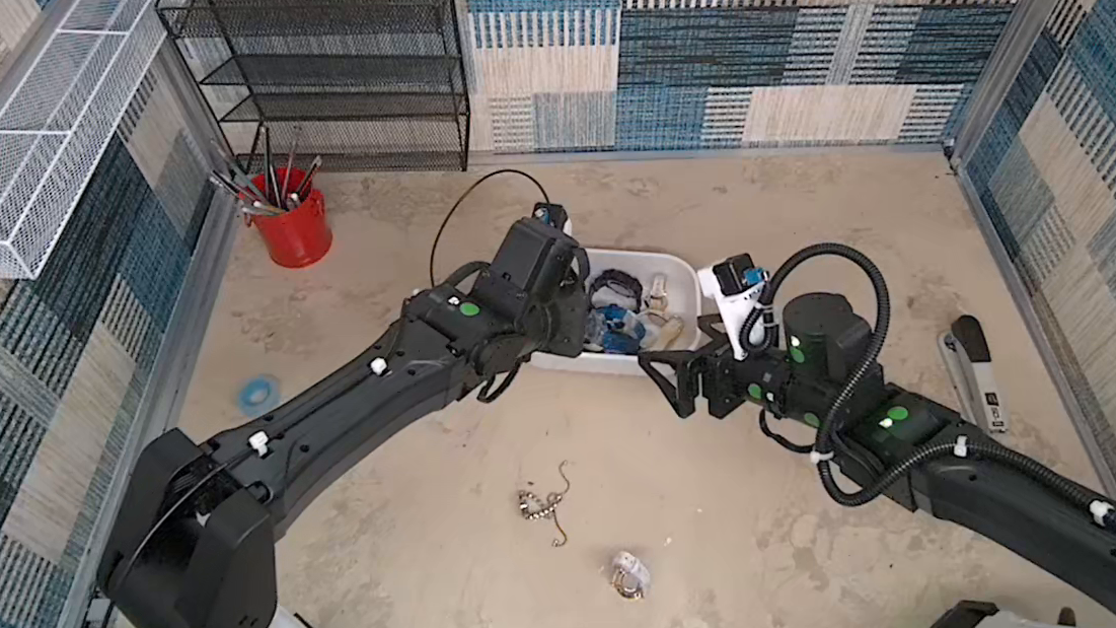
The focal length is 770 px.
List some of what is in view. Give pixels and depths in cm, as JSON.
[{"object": "small silver face watch", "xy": [630, 580], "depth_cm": 78.8}, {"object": "red metal pen cup", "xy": [298, 234], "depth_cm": 106.6}, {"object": "black wire mesh shelf", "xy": [326, 50], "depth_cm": 110.9}, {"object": "pens in red cup", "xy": [275, 198], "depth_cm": 106.6}, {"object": "white wire mesh basket", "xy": [4, 203], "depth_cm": 72.2}]
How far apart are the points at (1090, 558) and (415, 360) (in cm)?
45.4
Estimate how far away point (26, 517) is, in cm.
80.9
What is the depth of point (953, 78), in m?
1.171
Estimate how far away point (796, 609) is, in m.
0.818
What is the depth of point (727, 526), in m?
0.867
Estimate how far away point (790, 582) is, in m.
0.832
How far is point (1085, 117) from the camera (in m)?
0.975
